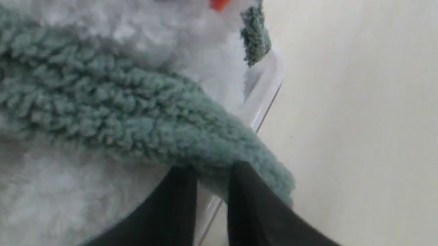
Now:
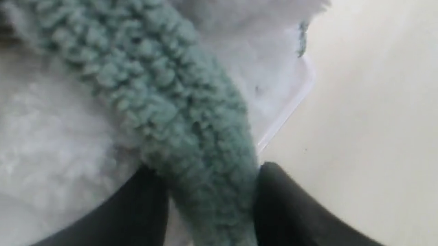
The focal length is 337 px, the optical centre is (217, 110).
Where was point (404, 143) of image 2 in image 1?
[389, 101]
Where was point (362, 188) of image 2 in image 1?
[354, 156]
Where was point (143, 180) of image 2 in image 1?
on the gripper
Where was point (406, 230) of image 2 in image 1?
[408, 184]
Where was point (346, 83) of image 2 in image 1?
[318, 60]
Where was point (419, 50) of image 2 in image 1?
[387, 6]
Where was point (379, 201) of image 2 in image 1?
[375, 164]
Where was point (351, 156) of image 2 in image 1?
[337, 129]
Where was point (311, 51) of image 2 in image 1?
[277, 40]
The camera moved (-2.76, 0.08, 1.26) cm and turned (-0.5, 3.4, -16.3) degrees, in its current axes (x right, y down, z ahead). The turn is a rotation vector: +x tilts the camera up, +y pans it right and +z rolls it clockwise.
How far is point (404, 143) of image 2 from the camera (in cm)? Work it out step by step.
In image 1: (389, 101)
Lens distortion: small
With the camera's turn undone = (389, 101) rotated by (0.5, -3.4, 16.3) degrees = (361, 143)
Shift in x = 361 - 404 = -43 px
Pixels from centre = 361 - 217 = 144 px
Depth = (focal length × move right - pixels from centre × move ahead) / shift = (337 × (-2.76) - 144 × 1.26) / (-43) = (-930.12 - 181.44) / (-43) = -1111.56 / (-43) = 25.9 cm
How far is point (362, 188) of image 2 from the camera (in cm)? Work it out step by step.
In image 1: (354, 156)
Lens distortion: small
With the camera's turn undone = (354, 156) rotated by (0.5, -3.4, 16.3) degrees = (314, 185)
Shift in x = 314 - 362 = -48 px
Pixels from centre = 314 - 217 = 97 px
Depth = (focal length × move right - pixels from centre × move ahead) / shift = (337 × (-2.76) - 97 × 1.26) / (-48) = (-930.12 - 122.22) / (-48) = -1052.34 / (-48) = 21.9 cm
